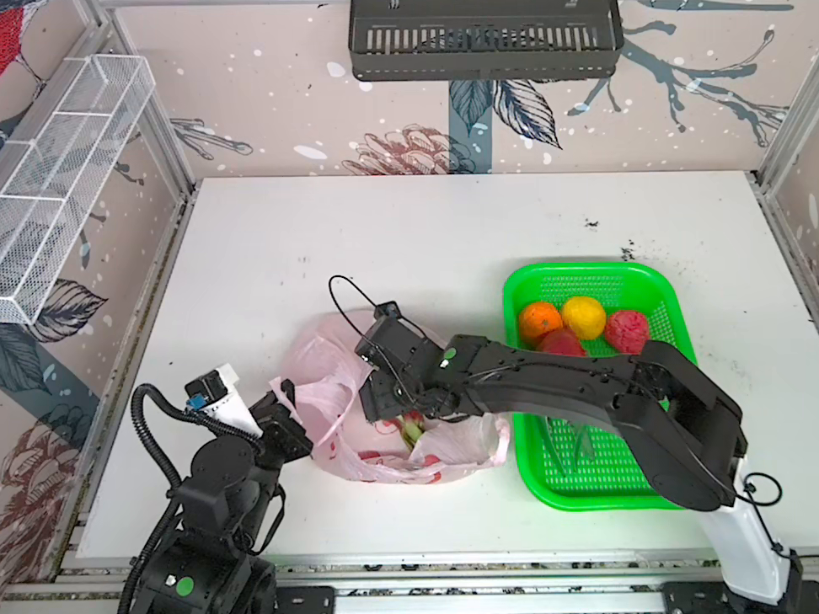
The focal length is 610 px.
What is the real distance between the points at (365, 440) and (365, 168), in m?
0.582
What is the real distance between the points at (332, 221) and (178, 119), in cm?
35.4
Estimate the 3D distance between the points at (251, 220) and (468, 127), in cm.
46.7
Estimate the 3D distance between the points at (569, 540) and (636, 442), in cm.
37.9
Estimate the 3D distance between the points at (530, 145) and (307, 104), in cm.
44.7
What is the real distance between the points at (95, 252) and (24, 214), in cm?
24.1
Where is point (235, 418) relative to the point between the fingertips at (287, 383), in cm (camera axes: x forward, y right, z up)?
-10.5, -3.1, -1.3
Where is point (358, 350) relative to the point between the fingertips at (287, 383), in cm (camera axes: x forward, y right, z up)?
-6.5, 10.0, 5.5
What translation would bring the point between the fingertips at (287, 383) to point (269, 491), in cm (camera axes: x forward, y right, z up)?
-12.7, 1.3, -8.5
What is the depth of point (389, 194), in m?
1.277
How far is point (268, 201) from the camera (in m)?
1.238
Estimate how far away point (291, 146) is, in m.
1.243
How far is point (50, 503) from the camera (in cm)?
86.4
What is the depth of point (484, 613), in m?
0.758
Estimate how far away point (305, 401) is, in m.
0.783
